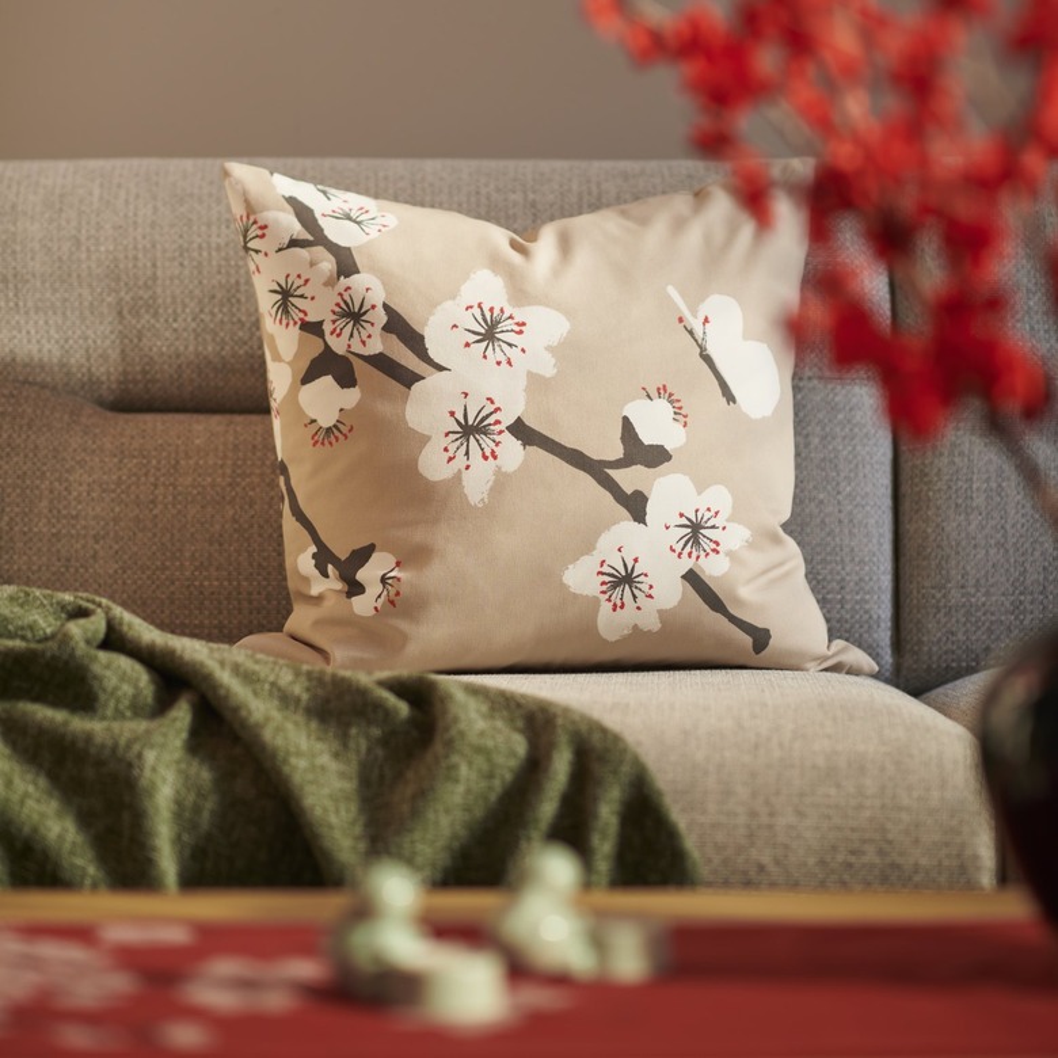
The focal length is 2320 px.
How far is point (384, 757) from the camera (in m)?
1.576
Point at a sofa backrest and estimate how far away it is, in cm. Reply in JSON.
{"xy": [196, 395], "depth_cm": 209.4}
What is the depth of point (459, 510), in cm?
183.4
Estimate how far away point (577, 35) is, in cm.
245.5
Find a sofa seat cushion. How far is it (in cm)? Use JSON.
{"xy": [799, 775], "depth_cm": 158.9}
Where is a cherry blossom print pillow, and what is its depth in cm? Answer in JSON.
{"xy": [535, 434], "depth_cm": 185.0}
